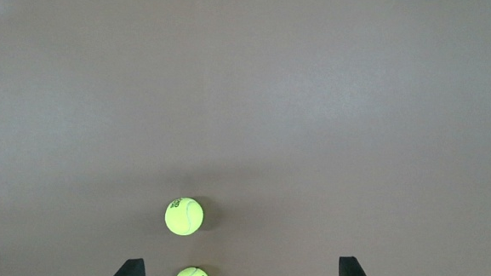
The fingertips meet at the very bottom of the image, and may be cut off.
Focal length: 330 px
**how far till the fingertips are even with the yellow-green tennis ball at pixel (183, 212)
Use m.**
The forward distance from the fingertips along the gripper's pointing direction to the yellow-green tennis ball at pixel (183, 212) is 0.401 meters.

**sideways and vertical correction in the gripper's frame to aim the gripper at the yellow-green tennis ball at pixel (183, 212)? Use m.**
The sideways and vertical offset from the gripper's axis to the yellow-green tennis ball at pixel (183, 212) is 0.126 meters left and 0.107 meters down.

